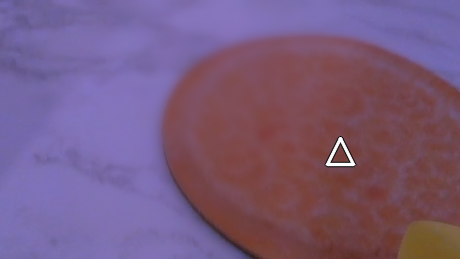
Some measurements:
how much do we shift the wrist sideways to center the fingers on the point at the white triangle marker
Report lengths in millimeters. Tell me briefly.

I'd say 91 mm right.

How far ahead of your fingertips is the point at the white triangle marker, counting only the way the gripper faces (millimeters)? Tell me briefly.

Roughly 141 mm.

